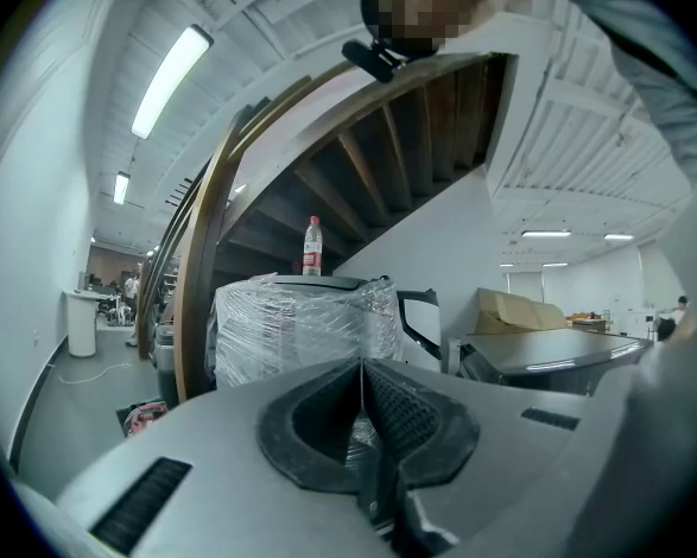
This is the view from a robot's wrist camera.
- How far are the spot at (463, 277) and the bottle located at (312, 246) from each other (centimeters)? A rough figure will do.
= 148
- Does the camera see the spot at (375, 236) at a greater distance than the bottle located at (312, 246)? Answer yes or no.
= Yes
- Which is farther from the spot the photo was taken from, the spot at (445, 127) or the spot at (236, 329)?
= spot at (445, 127)
